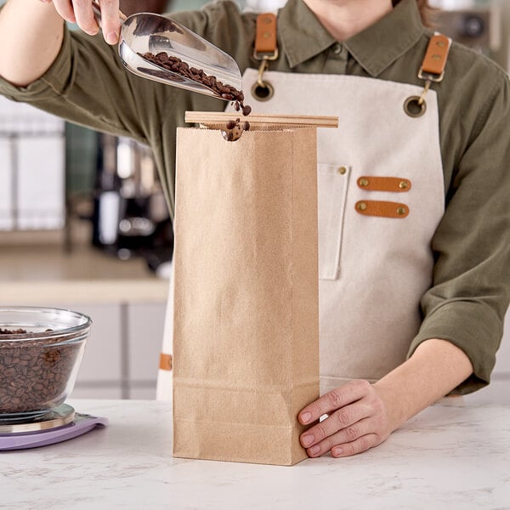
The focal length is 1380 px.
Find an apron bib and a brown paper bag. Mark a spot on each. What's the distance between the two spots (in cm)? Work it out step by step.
Apron bib: at (364, 217), depth ≈ 161.2 cm
Brown paper bag: at (245, 291), depth ≈ 121.6 cm
Offset across the image ≈ 15.6 cm
Depth offset = 161.2 − 121.6 = 39.6 cm
Straight-line distance = √(offset across the image² + depth offset²) = √(15.6² + 39.6²) = 42.6 cm
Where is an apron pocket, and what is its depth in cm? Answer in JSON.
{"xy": [331, 217], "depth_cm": 161.3}
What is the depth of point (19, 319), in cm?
136.0
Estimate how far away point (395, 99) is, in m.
1.623
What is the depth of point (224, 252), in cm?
121.8
